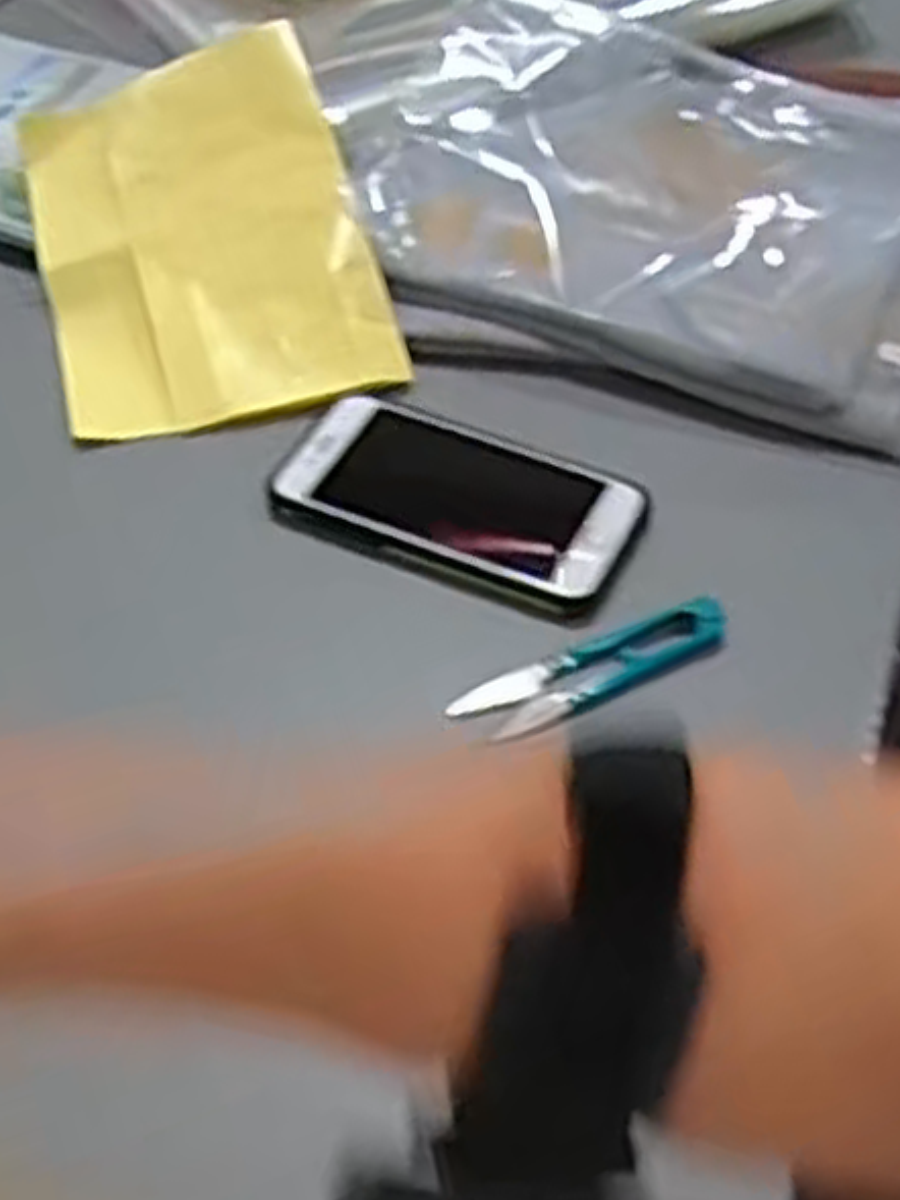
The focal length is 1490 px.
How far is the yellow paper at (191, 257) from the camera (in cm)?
64.9
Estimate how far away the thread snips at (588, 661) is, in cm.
53.7
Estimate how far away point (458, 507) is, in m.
0.579
